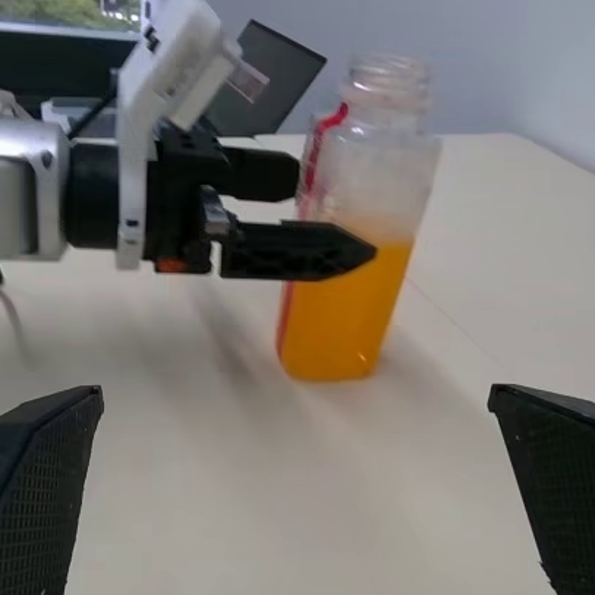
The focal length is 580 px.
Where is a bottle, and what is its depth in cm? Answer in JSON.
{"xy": [371, 159], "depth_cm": 25.4}
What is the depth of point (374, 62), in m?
0.243
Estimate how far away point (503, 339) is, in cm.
37.1
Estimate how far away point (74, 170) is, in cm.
25.4
